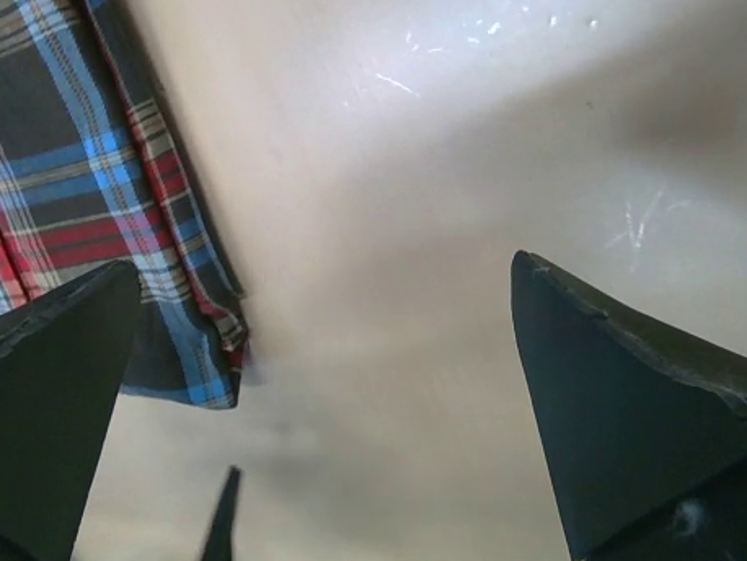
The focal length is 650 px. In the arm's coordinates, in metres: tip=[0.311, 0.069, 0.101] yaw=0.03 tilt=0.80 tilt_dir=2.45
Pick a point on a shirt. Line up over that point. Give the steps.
Shirt: pixel (51, 154)
Where the gripper would land: (472, 181)
Offset right in the image ≈ -0.175 m
Offset up in the image ≈ -0.013 m (measured parallel to the ground, though from here the point appears above the landing spot)
Image right, in the arm's axes = (cos(yaw), sin(yaw)) = (cos(0.03), sin(0.03)) = (1.000, 0.030)
Image up, in the arm's axes = (-sin(yaw), cos(yaw)) = (-0.030, 1.000)
Move = offset right * image right + offset up * image up = -0.175 * (1.000, 0.030) + (-0.013) * (-0.030, 1.000) = (-0.175, -0.018) m
Goal = tip + move = (0.311, 0.069) + (-0.175, -0.018) = (0.136, 0.051) m
Length of the move = sqrt((-0.175)^2 + (-0.018)^2) = 0.176 m
Already lined up (within 0.02 m)? 0.176 >= 0.02, so no
